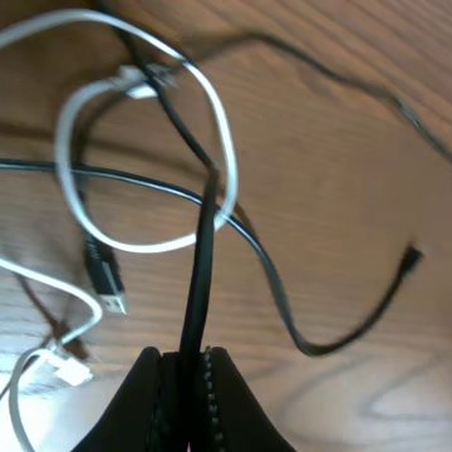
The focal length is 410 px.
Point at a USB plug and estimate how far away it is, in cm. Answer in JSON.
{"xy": [109, 288], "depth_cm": 21.6}
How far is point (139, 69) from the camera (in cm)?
20.5
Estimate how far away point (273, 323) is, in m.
0.273
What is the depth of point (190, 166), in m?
0.226
